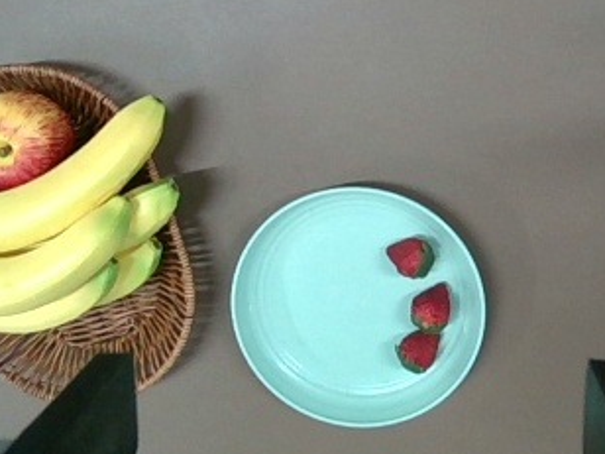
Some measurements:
Edge to edge, how wide is the plate?
(A) 5.3 centimetres (B) 10.3 centimetres (C) 20.0 centimetres (D) 2.7 centimetres

C

Depth estimate for the strawberries, please.
(A) 85.7 centimetres (B) 58.6 centimetres (C) 125.3 centimetres (D) 183.2 centimetres

B

How far are the strawberries at (409, 256) and the red-yellow apple at (18, 138) from each other?
(A) 56.0 centimetres (B) 29.5 centimetres

B

